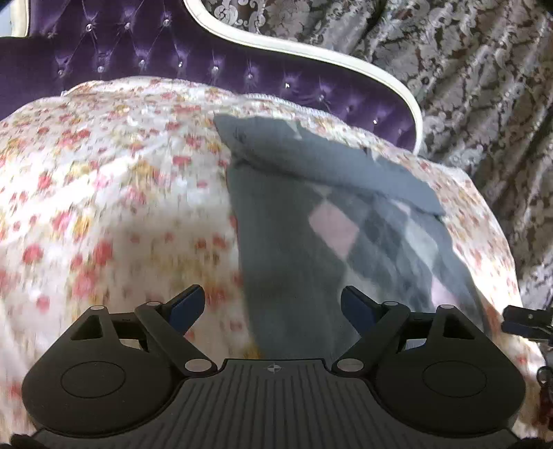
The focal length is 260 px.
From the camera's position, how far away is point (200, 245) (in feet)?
0.720

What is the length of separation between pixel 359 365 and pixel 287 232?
0.194 m

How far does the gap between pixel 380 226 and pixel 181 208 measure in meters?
0.235

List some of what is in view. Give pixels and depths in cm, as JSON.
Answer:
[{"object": "grey garment", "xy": [294, 221], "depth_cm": 26.5}, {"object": "flowered bed", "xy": [104, 180], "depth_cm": 22.4}]

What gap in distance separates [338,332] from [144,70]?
66.3cm

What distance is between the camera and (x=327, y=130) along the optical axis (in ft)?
1.734

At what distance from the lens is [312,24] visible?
0.506 meters

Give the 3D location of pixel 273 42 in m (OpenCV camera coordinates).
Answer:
(0.001, -0.482, 0.529)

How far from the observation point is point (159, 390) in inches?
1.95

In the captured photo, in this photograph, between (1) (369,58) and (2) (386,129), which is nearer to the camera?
(1) (369,58)

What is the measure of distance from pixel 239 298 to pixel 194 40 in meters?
0.612

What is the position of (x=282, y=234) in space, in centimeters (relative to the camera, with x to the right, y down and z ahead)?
(1.0, 0.2, 24.7)

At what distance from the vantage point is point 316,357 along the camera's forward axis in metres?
0.166

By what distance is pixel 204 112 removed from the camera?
0.392 metres

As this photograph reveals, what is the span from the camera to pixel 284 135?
41.9 centimetres

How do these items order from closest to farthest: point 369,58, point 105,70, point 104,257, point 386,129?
point 104,257 → point 105,70 → point 369,58 → point 386,129

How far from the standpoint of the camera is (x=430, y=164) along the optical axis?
0.703 meters

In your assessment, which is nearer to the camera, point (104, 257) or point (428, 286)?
point (104, 257)
